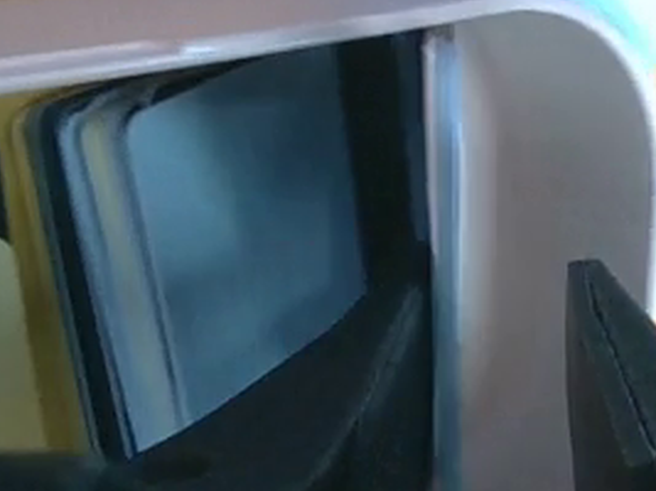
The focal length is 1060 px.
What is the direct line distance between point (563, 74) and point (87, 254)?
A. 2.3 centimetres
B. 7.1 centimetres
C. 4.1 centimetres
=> B. 7.1 centimetres
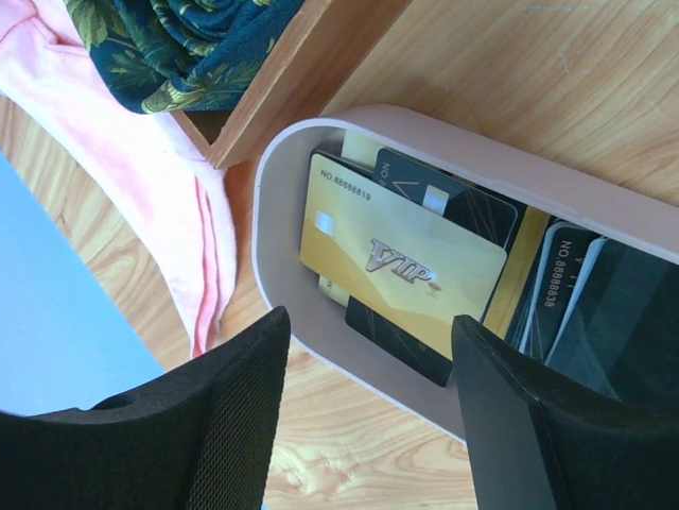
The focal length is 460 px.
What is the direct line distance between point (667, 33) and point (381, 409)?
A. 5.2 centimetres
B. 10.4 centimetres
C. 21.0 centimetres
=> C. 21.0 centimetres
